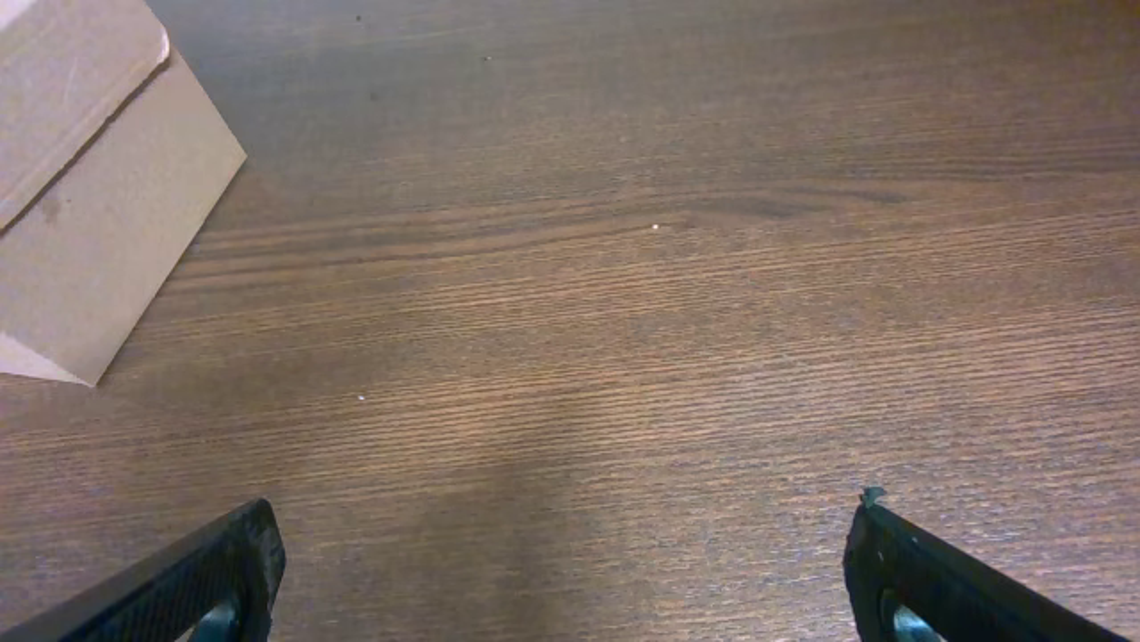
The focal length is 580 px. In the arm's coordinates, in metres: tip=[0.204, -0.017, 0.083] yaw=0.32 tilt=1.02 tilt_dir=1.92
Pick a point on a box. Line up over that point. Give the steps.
Box: pixel (120, 154)
Going straight down, the gripper lands at: (581, 611)
Gap right in the image ≈ -0.179 m
Gap up in the image ≈ 0.155 m
Image right, in the arm's axes = (cos(yaw), sin(yaw)) = (cos(0.32), sin(0.32)) = (0.949, 0.315)
Image up, in the arm's axes = (-sin(yaw), cos(yaw)) = (-0.315, 0.949)
Move = gap right * image right + gap up * image up = -0.179 * (0.949, 0.315) + 0.155 * (-0.315, 0.949) = (-0.219, 0.091) m
New position = tip + move = (0.204, -0.017) + (-0.219, 0.091) = (-0.015, 0.074) m
Distance to move = sqrt((-0.219)^2 + 0.091^2) = 0.237 m
Already lined up (within 0.02 m)? 0.237 >= 0.02, so no
